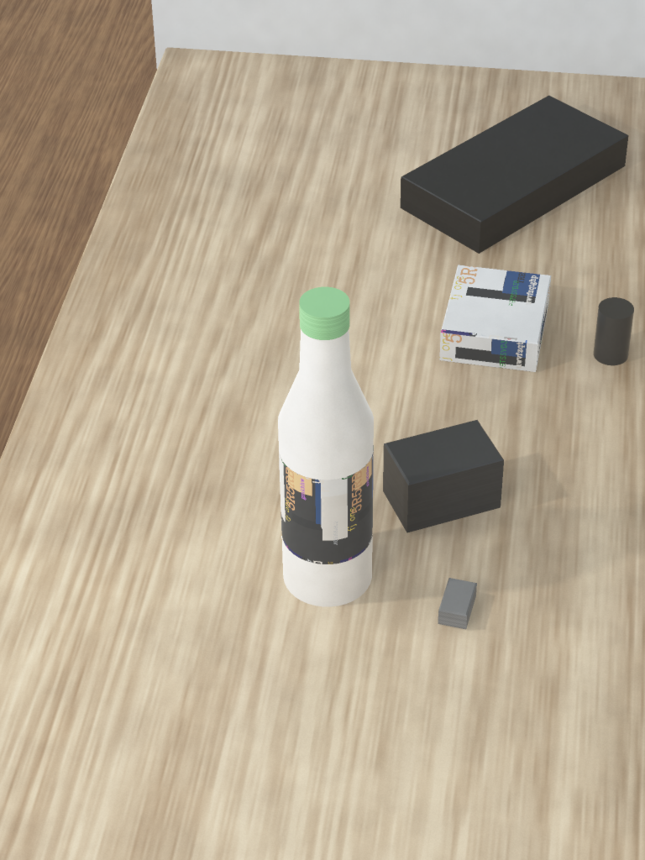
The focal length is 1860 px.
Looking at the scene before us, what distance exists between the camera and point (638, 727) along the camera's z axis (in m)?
1.152

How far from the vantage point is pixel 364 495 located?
1.180m

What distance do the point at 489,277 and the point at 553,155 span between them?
0.178m

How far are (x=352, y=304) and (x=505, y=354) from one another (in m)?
0.142

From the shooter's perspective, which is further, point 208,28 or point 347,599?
point 208,28

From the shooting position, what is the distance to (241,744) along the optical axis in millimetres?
1145

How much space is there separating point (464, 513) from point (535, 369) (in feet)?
0.558

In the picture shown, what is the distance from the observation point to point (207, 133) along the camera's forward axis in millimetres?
1665

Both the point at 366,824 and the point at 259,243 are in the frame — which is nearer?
the point at 366,824

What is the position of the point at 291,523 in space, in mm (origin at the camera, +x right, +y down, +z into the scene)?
(-20, 60, 1195)

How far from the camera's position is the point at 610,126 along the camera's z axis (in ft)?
5.272

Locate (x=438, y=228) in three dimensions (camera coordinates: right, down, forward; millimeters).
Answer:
(97, -168, 1548)

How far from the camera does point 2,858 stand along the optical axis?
108.3 cm

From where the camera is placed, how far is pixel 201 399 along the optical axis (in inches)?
54.75

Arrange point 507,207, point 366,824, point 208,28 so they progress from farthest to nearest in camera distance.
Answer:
1. point 208,28
2. point 507,207
3. point 366,824

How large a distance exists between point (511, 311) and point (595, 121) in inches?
10.93

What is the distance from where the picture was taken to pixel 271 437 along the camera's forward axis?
135.8 centimetres
